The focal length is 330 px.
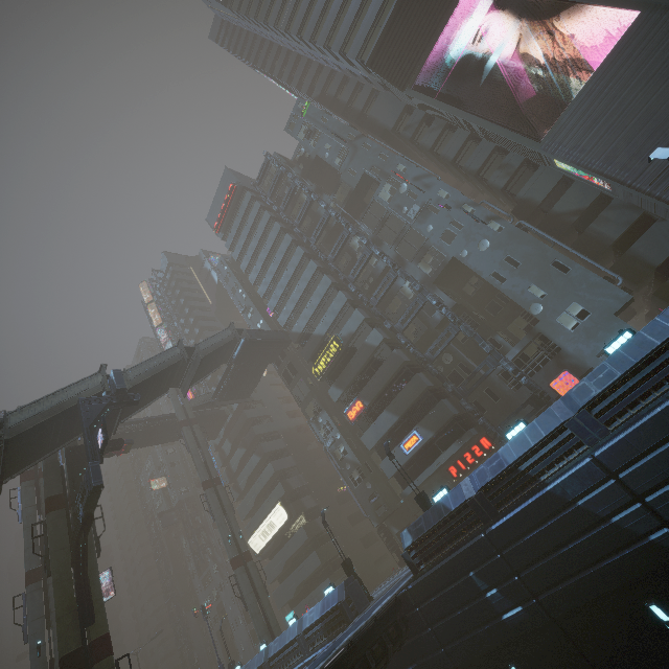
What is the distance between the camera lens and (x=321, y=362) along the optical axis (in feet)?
118

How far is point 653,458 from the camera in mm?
11672

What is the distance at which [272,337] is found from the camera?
39.3 meters

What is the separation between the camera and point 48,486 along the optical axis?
22.5m

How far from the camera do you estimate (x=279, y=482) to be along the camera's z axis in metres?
43.8

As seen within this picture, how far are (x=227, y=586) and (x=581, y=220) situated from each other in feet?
231

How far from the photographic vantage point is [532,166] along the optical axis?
27562mm

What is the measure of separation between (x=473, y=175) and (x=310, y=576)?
48038 millimetres

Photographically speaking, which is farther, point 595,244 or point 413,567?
point 595,244

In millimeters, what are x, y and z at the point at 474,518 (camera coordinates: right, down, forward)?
(6734, 8903, 16141)

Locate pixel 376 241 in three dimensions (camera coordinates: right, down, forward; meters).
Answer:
(4.50, -9.84, 35.59)

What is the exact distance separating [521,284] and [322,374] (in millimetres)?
20377

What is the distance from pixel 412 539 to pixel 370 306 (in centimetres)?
2102

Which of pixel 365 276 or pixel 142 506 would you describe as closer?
pixel 365 276

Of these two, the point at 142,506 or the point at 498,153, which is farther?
the point at 142,506

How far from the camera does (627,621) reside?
39.9 ft

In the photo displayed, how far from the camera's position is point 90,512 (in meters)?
19.5

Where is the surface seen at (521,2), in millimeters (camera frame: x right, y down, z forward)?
(15070, -26805, 27016)

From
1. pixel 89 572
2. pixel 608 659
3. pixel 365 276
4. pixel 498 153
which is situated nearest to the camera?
pixel 608 659

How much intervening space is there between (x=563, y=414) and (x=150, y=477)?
83171 mm

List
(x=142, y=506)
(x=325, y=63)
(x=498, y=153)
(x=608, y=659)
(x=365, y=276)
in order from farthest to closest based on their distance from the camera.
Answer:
(x=142, y=506) > (x=325, y=63) > (x=365, y=276) > (x=498, y=153) > (x=608, y=659)

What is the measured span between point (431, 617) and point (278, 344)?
2923cm

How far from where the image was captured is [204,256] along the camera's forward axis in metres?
68.8
